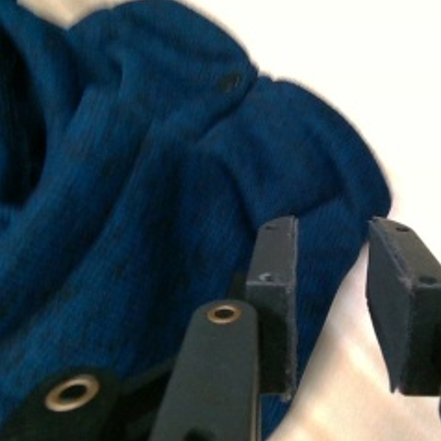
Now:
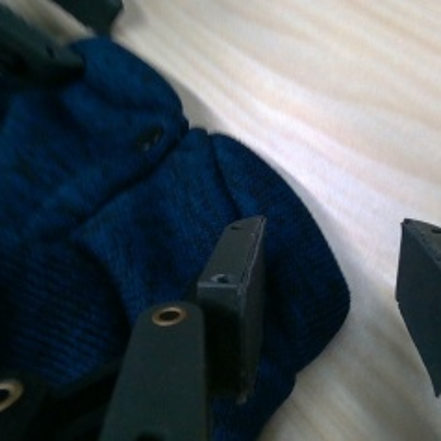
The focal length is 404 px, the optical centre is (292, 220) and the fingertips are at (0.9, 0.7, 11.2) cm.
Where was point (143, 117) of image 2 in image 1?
[221, 65]
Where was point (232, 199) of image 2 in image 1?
[304, 122]
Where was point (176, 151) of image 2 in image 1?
[253, 90]
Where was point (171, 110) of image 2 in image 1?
[243, 61]
